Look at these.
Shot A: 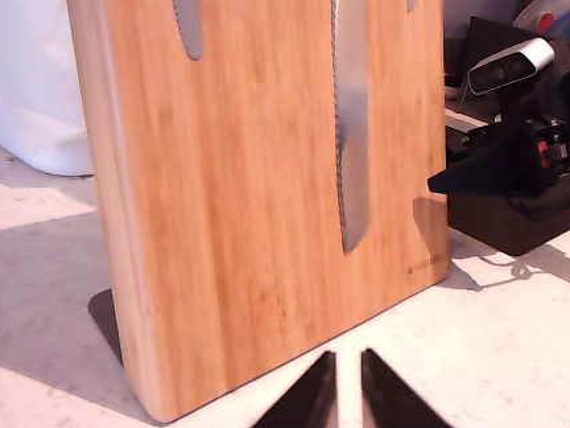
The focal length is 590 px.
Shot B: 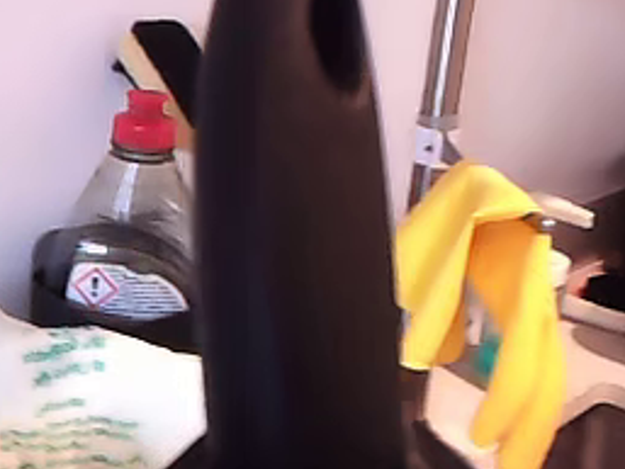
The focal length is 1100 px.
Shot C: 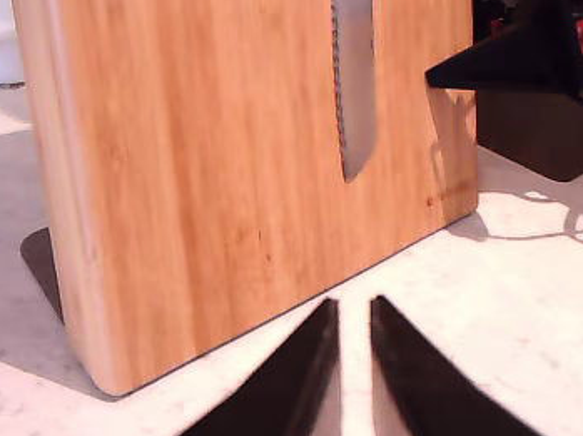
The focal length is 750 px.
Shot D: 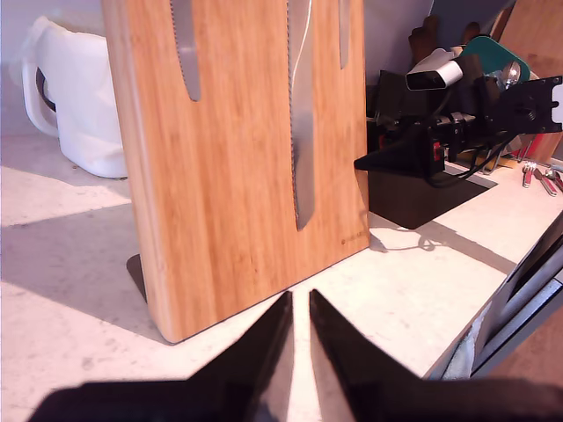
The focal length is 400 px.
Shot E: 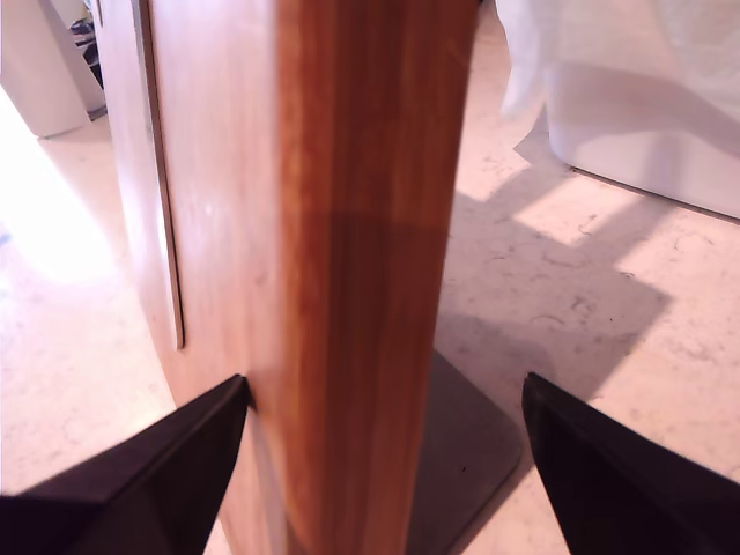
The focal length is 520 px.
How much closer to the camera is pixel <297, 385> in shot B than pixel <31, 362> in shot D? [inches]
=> 5.9 inches.
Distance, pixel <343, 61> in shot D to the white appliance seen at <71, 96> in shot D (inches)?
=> 12.2 inches.
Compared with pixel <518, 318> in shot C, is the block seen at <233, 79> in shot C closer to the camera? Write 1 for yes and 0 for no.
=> 1
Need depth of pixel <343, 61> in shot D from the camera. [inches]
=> 16.1 inches.
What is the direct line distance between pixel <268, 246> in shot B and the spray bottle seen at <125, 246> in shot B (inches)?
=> 17.5 inches.
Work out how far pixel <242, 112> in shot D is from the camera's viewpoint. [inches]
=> 12.5 inches.
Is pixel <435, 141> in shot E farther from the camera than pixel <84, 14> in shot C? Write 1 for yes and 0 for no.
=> 0
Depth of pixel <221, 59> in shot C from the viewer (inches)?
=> 12.4 inches.
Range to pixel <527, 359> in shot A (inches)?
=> 15.4 inches.
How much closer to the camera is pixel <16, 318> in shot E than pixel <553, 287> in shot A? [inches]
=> 4.6 inches.
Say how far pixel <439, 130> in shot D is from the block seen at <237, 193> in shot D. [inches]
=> 9.8 inches.
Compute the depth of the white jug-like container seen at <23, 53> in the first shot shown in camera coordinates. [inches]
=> 18.6 inches.
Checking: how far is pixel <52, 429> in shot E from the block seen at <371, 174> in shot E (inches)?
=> 10.9 inches.
